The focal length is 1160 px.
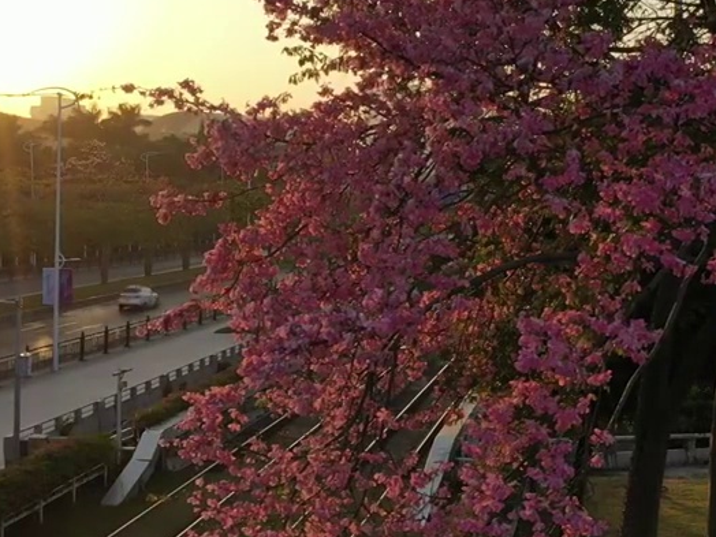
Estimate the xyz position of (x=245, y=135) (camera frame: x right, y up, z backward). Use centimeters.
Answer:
(-87, 103, -906)

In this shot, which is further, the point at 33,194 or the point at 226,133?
the point at 33,194

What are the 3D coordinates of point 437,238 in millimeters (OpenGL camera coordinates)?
(543, 204, -7780)

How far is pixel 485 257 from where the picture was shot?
35.8ft

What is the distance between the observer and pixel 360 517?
916 centimetres

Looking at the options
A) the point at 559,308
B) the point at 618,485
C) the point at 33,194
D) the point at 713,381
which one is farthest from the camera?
the point at 33,194

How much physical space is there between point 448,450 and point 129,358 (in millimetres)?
20785

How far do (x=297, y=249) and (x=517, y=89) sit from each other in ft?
6.86

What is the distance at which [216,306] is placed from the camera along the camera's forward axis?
9.47 metres

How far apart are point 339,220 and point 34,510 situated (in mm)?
17960

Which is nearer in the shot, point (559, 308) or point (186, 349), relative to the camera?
point (559, 308)

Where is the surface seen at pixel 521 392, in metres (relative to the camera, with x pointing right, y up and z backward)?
(1.14, -0.86, -8.03)

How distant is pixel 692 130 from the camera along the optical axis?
8.22m

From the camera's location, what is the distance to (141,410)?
108 feet

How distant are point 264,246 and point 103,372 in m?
33.0

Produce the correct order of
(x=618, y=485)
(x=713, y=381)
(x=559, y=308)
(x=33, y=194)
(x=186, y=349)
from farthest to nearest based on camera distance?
(x=33, y=194), (x=186, y=349), (x=713, y=381), (x=618, y=485), (x=559, y=308)

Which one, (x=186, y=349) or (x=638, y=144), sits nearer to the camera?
(x=638, y=144)

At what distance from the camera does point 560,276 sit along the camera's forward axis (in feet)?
35.7

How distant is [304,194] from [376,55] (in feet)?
4.11

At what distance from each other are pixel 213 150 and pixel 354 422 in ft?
8.08

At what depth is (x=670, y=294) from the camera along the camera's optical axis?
12120mm

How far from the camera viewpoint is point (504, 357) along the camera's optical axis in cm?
1178

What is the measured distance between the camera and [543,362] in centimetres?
714
